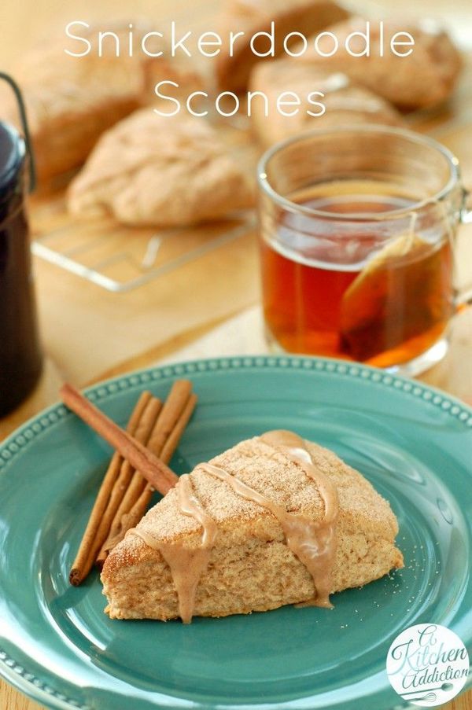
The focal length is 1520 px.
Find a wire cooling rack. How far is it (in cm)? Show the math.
Position in the image: (129, 244)
Opposite edges: (35, 255), (253, 211)
Span in pixels = √((253 − 35)² + (255 − 211)²) = 222 px
True span ≈ 11.3 cm
Depth = focal length × true span ÷ span in pixels = 1520 × 11.3 ÷ 222 = 77.4 cm
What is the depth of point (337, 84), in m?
0.815
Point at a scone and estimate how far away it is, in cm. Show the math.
Position in the image: (252, 537)
Opposite edges: (101, 577), (385, 502)
Span in pixels = √((385 − 101)² + (577 − 502)²) = 294 px
True span ≈ 9.8 cm
Depth = focal length × true span ÷ span in pixels = 1520 × 9.8 ÷ 294 = 50.7 cm
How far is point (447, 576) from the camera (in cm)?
51.2
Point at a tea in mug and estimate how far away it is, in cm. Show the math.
Position in the image: (355, 279)
Opposite edges: (261, 246), (451, 312)
Span in pixels = √((451 − 261)² + (312 − 246)²) = 201 px
True span ≈ 8.2 cm
Depth = focal length × true span ÷ span in pixels = 1520 × 8.2 ÷ 201 = 62.0 cm
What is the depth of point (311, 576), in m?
0.511
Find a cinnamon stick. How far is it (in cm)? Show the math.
Position in the image: (102, 502)
Opposite edges: (72, 583), (145, 391)
Span in pixels = √((145 − 72)² + (583 − 391)²) = 205 px
True span ≈ 7.3 cm
Depth = focal length × true span ÷ span in pixels = 1520 × 7.3 ÷ 205 = 54.1 cm
